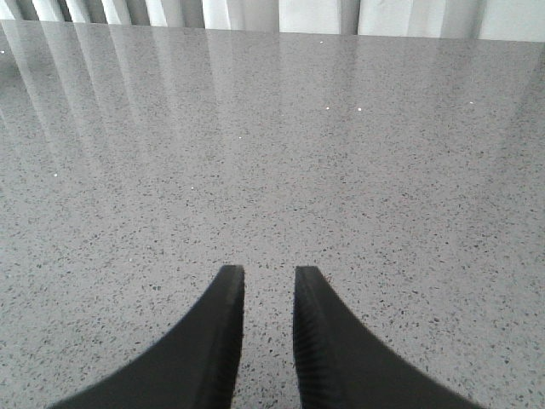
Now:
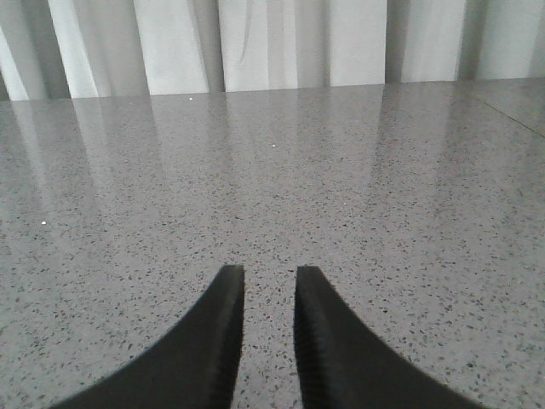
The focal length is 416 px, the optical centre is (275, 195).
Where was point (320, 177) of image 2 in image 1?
[454, 173]
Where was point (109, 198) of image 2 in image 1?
[245, 165]
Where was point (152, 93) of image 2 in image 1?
[282, 30]
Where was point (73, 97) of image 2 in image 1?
[207, 28]
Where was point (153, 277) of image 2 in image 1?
[286, 266]
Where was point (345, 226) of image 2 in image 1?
[475, 243]
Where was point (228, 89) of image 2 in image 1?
[361, 32]
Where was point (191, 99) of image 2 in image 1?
[320, 40]
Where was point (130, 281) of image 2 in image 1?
[267, 266]
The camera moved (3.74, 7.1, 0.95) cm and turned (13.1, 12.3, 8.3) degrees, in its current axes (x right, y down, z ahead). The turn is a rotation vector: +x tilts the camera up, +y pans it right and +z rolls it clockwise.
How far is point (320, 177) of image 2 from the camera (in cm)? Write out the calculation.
In image 1: (454, 173)
Lens distortion: small
Without the rotation = (454, 173) rotated by (-13.1, -12.3, -8.3) degrees = (359, 249)
Disparity in y = 249 − 177 = 72 px
Pixels from centre = 249 − 195 = 54 px
Depth = (focal length × move down − pixels from centre × move ahead) ÷ disparity = (416 × 7.1 − 54 × 0.95) ÷ 72 = (2953.6 − 51.3) ÷ 72 = 2902.3 ÷ 72 = 40.3 cm
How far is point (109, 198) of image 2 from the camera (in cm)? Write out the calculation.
In image 1: (245, 165)
Lens distortion: small
Without the rotation = (245, 165) rotated by (-13.1, -12.3, -8.3) degrees = (154, 273)
Disparity in y = 273 − 198 = 75 px
Pixels from centre = 273 − 195 = 78 px
Depth = (focal length × move down − pixels from centre × move ahead) ÷ disparity = (416 × 7.1 − 78 × 0.95) ÷ 75 = (2953.6 − 74.1) ÷ 75 = 2879.5 ÷ 75 = 38.4 cm
